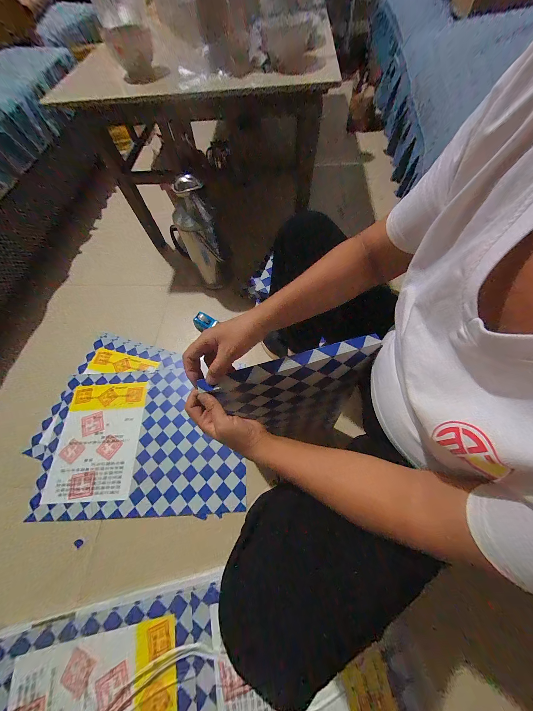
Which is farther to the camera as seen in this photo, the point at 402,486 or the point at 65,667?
the point at 65,667

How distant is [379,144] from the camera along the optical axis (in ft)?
4.413

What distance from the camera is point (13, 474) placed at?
0.716m

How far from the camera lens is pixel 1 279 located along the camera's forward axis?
0.950m

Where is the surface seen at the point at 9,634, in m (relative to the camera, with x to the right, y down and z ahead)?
(-0.616, 0.669, 0.546)

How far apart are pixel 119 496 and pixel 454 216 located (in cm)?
94.6

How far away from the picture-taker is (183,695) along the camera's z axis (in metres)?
0.494

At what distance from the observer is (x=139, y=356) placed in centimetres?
87.4

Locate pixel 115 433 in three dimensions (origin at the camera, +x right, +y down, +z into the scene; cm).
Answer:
(-50.4, 25.9, 76.0)

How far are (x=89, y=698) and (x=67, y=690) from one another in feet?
0.187

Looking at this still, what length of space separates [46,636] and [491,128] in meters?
1.152

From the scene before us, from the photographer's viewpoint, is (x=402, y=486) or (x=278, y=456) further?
(x=278, y=456)

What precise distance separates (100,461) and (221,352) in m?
0.708

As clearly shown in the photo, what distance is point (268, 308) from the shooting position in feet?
1.096

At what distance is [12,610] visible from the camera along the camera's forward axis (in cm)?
56.9

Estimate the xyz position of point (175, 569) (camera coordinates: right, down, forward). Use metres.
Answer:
(-0.236, 0.553, 0.589)

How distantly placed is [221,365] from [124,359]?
73.4 centimetres

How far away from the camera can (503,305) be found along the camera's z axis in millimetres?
170

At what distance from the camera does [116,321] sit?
3.347 feet

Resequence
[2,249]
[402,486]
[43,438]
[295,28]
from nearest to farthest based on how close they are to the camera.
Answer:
[402,486]
[295,28]
[43,438]
[2,249]

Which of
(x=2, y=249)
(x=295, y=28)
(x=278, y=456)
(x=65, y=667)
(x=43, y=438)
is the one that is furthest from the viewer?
(x=2, y=249)

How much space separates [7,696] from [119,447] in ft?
1.712
